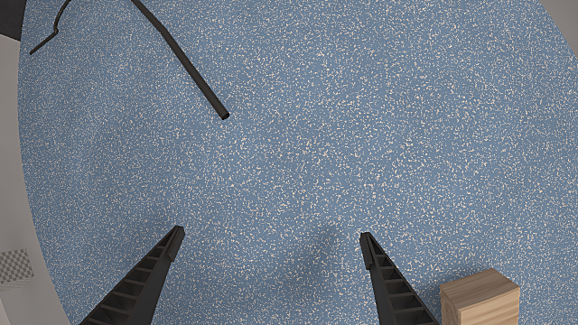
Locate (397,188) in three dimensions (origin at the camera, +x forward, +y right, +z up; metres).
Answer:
(0.162, 0.068, -0.016)

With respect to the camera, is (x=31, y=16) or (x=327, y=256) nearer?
(x=327, y=256)

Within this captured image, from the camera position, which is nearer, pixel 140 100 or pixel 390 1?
pixel 390 1

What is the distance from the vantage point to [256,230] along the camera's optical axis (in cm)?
18.1

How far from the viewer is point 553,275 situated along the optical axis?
5.00 inches

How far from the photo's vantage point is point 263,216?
0.181m

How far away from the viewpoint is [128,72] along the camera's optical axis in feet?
0.714

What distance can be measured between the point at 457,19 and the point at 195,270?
0.271m

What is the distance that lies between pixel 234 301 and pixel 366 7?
0.767ft

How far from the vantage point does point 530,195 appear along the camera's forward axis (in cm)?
13.8

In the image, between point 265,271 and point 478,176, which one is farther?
point 265,271

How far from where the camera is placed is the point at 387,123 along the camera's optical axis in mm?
165

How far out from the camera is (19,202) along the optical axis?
158.5 centimetres

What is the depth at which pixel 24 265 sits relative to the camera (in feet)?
4.805

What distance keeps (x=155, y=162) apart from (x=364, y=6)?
19.9 cm

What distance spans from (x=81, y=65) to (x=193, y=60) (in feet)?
0.555

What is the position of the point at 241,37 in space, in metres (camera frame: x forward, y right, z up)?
(0.192, -0.036, 0.094)
